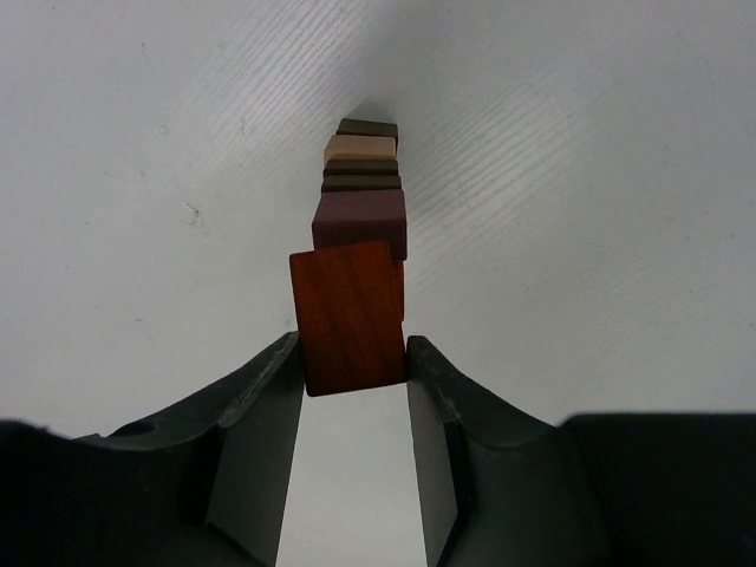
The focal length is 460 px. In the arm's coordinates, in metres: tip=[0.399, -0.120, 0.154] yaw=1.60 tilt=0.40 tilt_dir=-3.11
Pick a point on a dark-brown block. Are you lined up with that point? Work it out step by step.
Dark-brown block: pixel (337, 182)
Going straight down, the gripper lands at: (356, 343)
Error right in the image ~ -0.009 m
Error up in the image ~ 0.040 m
Image right, in the arm's axes = (cos(yaw), sin(yaw)) = (cos(1.60), sin(1.60)) = (-0.029, 1.000)
Image up, in the arm's axes = (-sin(yaw), cos(yaw)) = (-1.000, -0.029)
Move = error right * image right + error up * image up = -0.009 * (-0.029, 1.000) + 0.040 * (-1.000, -0.029) = (-0.040, -0.010) m
New position = tip + move = (0.399, -0.120) + (-0.040, -0.010) = (0.359, -0.130) m
Distance to move = sqrt((-0.040)**2 + (-0.010)**2) = 0.041 m
Lined up (within 0.02 m)? 0.041 >= 0.02, so no
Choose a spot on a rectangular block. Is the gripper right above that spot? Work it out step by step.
Rectangular block: pixel (345, 295)
Going straight down, the gripper lands at: (356, 343)
Error right in the image ~ -0.003 m
Error up in the image ~ 0.019 m
Image right, in the arm's axes = (cos(yaw), sin(yaw)) = (cos(1.60), sin(1.60)) = (-0.029, 1.000)
Image up, in the arm's axes = (-sin(yaw), cos(yaw)) = (-1.000, -0.029)
Move = error right * image right + error up * image up = -0.003 * (-0.029, 1.000) + 0.019 * (-1.000, -0.029) = (-0.019, -0.004) m
New position = tip + move = (0.399, -0.120) + (-0.019, -0.004) = (0.380, -0.124) m
Distance to move = sqrt((-0.019)**2 + (-0.004)**2) = 0.019 m
Lined up (within 0.02 m)? 0.019 < 0.02, so yes
